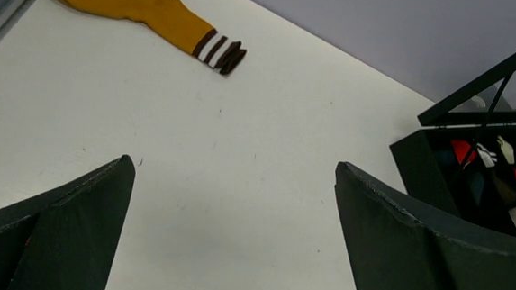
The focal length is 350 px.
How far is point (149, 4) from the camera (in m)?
0.56
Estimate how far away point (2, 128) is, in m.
0.40
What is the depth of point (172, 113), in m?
0.50
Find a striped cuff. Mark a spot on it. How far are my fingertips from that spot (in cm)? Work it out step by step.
Where the fingertips would meet: pixel (233, 167), depth ≈ 14.9 cm
Striped cuff: pixel (221, 53), depth ≈ 57.8 cm
Ahead = object depth - fingertip depth = 57.8 - 14.9 = 42.9 cm
Right of the fingertips ≈ -3.5 cm
Down from the fingertips ≈ -13.6 cm
Distance = √(ahead² + right² + down²) = √(42.9² + (-3.5)² + (-13.6)²) = 45.1 cm
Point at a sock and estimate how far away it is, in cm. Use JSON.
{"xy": [149, 2], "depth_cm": 56.1}
